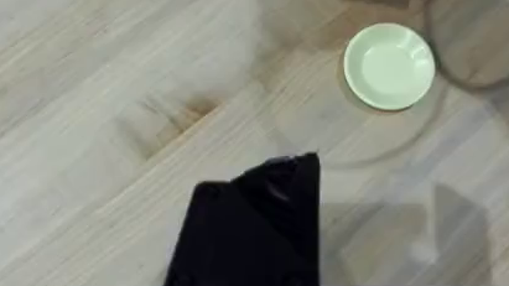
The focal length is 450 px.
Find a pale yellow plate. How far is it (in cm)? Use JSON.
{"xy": [389, 58], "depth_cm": 40.0}
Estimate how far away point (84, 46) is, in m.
0.393
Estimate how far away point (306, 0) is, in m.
0.414
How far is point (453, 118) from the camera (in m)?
0.396
